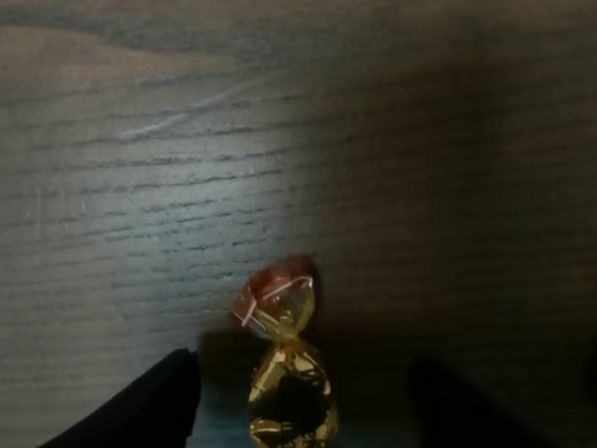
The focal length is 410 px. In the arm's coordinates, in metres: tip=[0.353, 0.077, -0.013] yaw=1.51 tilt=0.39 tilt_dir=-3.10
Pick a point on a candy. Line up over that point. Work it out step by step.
Candy: at (285, 372)
Where the gripper would land: (310, 353)
Gap right in the image ≈ -0.005 m
Gap up in the image ≈ 0.001 m
Image right, in the arm's axes = (cos(yaw), sin(yaw)) = (cos(1.51), sin(1.51)) = (0.061, 0.998)
Image up, in the arm's axes = (-sin(yaw), cos(yaw)) = (-0.998, 0.061)
Move = gap right · image right + gap up · image up = -0.005 · (0.061, 0.998) + 0.001 · (-0.998, 0.061) = (-0.001, -0.005) m
Target = tip + move = (0.353, 0.077) + (-0.001, -0.005) = (0.352, 0.072) m
Distance to move = √((-0.001)² + (-0.005)²) = 0.005 m
Already lined up (within 0.02 m)? 0.005 < 0.02, so yes
